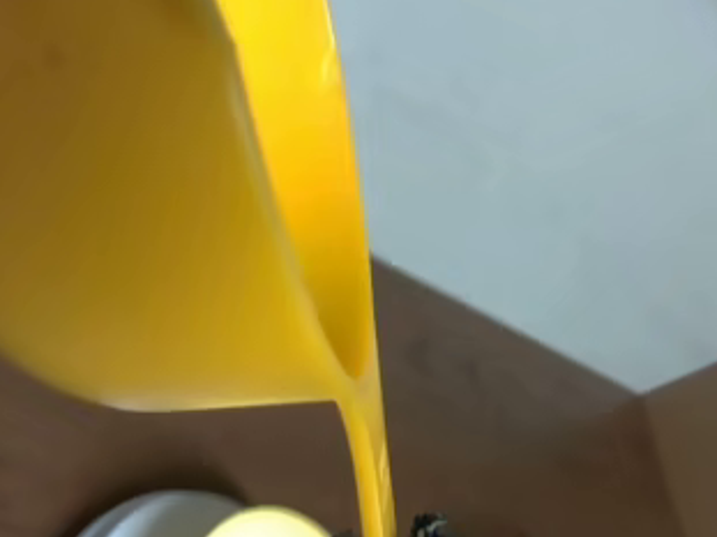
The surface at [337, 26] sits 48 centimeters from the camera.
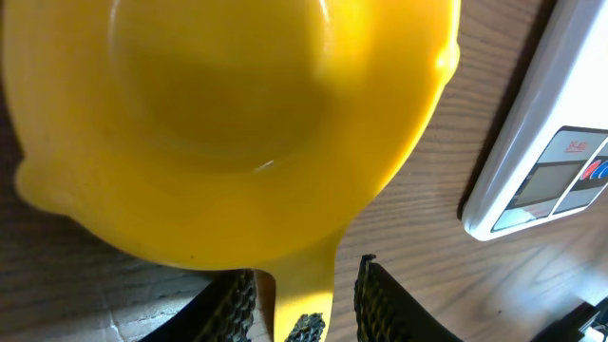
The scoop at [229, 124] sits 7 centimeters from the camera.
